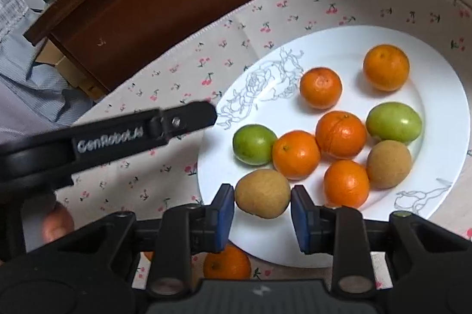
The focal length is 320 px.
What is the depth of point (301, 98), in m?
0.257
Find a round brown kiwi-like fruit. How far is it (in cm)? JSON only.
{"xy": [261, 193], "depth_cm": 14.1}
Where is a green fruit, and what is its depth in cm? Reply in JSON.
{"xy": [251, 143], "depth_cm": 21.9}
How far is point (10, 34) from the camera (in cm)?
52.4
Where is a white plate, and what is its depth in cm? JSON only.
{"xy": [263, 96], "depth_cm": 27.6}
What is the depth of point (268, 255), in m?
0.177
